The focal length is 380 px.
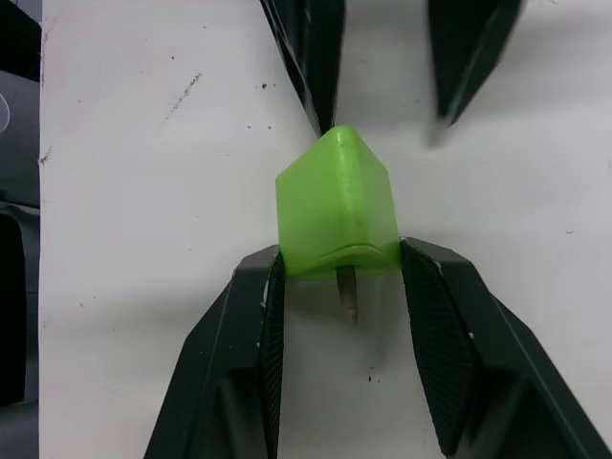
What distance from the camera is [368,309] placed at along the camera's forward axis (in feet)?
0.327

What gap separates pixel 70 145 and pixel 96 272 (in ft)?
0.135

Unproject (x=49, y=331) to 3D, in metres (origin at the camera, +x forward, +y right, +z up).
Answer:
(0.100, -0.069, -0.028)

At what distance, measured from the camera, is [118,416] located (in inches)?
3.74

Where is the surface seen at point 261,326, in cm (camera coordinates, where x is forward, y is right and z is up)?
(6.5, -0.8, -1.7)

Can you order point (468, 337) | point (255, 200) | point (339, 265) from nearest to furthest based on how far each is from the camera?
point (468, 337), point (339, 265), point (255, 200)

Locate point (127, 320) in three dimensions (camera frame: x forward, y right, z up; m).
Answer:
(0.101, -0.048, -0.025)

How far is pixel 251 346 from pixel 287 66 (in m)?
0.073

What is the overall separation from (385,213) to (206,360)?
0.177 feet

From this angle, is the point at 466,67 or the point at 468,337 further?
the point at 466,67

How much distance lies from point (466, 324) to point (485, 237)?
0.171 ft

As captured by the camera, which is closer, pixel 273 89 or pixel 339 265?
pixel 339 265

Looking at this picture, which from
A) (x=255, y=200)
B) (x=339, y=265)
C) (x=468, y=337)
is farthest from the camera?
(x=255, y=200)

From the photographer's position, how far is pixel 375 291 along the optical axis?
101 millimetres

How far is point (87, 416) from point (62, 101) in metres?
0.094

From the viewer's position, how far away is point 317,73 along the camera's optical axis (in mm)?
92

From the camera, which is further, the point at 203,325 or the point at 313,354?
the point at 313,354

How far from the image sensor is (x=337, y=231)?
0.267 feet

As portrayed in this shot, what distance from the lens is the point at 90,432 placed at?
0.093m

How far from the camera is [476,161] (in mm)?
113

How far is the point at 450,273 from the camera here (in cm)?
7.3

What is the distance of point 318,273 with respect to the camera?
0.089 m

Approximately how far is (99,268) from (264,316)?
0.203ft
